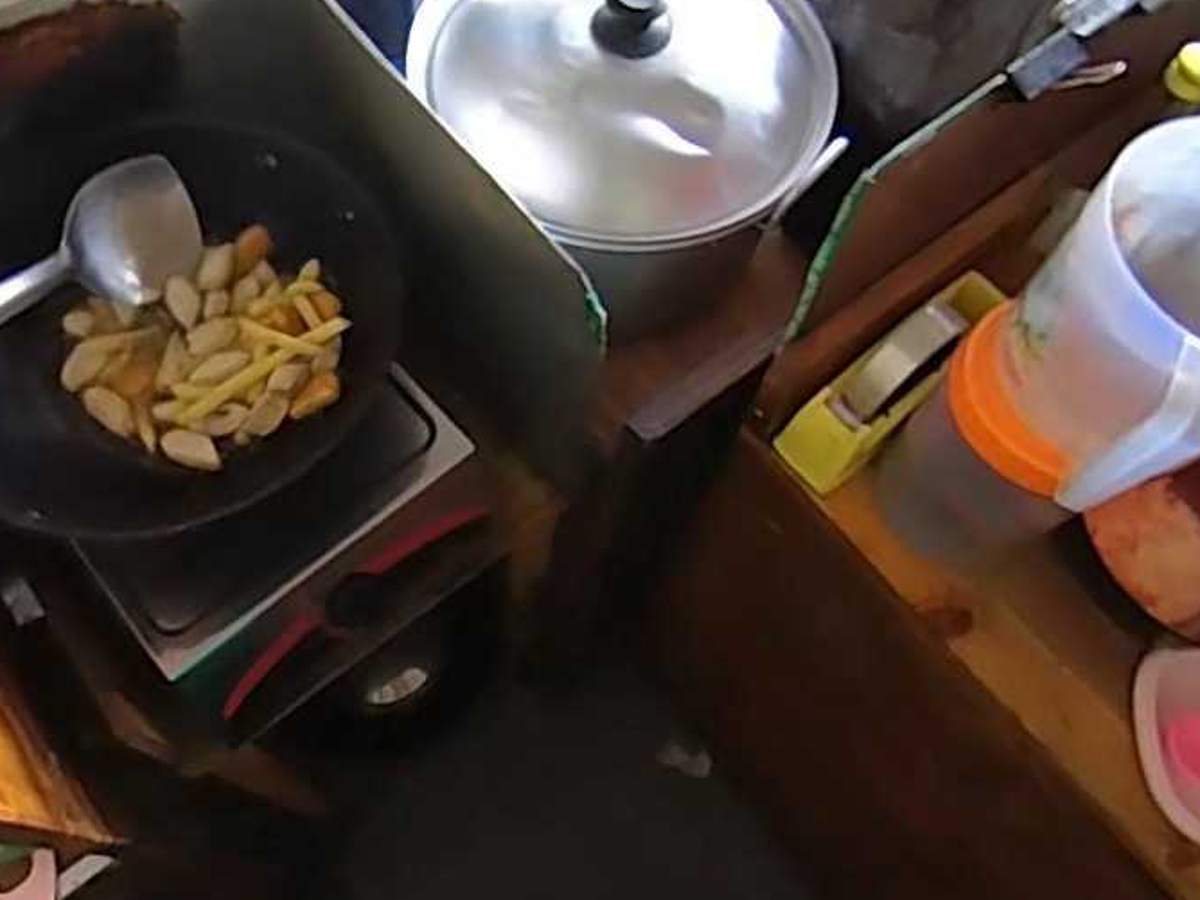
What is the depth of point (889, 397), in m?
0.705
